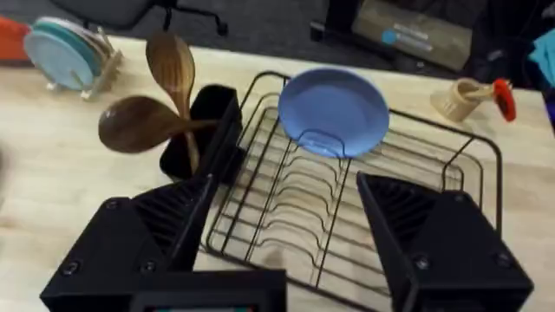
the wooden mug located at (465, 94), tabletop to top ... 8 centimeters
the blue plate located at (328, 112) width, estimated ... 17 centimeters
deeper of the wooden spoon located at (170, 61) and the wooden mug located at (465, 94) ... the wooden mug
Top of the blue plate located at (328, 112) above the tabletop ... 15 centimeters
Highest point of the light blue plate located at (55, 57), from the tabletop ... 12 centimeters
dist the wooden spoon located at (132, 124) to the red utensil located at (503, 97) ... 55 centimeters
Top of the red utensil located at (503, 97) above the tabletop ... 13 centimeters
